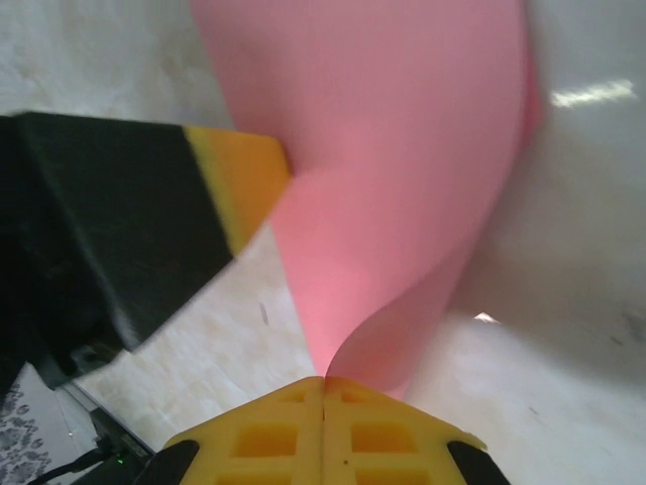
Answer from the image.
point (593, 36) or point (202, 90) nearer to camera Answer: point (593, 36)
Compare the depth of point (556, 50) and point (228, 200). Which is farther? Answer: point (228, 200)
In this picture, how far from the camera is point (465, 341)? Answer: 10.6 cm
